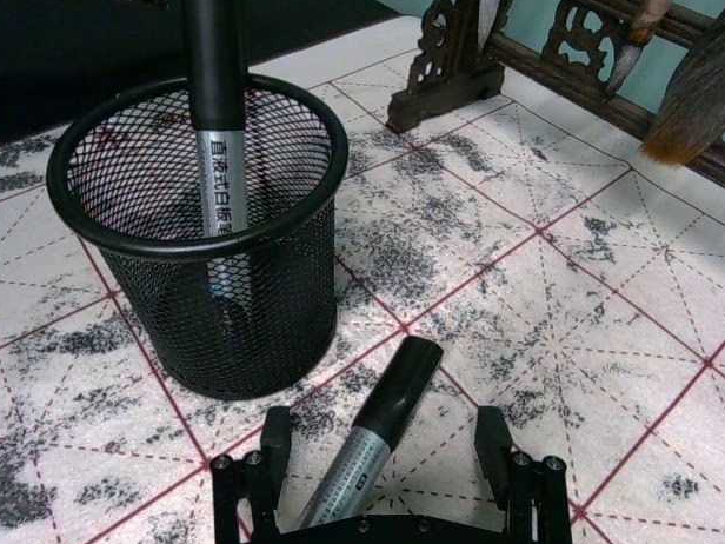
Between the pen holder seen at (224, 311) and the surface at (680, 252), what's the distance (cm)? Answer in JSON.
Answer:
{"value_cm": 24.7}
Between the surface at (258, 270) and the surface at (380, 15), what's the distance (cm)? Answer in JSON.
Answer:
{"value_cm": 37.0}
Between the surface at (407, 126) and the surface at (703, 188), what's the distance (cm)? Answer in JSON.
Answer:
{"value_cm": 19.2}
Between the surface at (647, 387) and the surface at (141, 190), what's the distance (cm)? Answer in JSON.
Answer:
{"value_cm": 23.1}
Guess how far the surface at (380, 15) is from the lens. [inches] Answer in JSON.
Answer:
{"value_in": 16.6}
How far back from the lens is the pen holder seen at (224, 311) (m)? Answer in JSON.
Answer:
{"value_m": 0.149}
